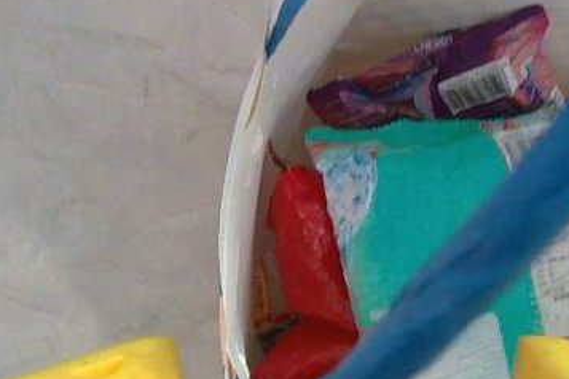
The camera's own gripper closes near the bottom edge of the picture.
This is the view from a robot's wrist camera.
How far does the hand need to go straight ahead to be even with the purple packet at (440,70)?
(A) 58 mm
(B) 224 mm
(C) 30 mm
(D) 114 mm
B
left or right to line up w/ the purple packet at (440,70)?
(A) left
(B) right
B
How far is the red packet at (295,244) in front of your fingers, counting only the direction they point?
(A) 37 mm
(B) 72 mm
(C) 140 mm
C
How much lateral travel brings the tool tip in line with the red packet at (295,244)? (in millimeters)
left by 20 mm
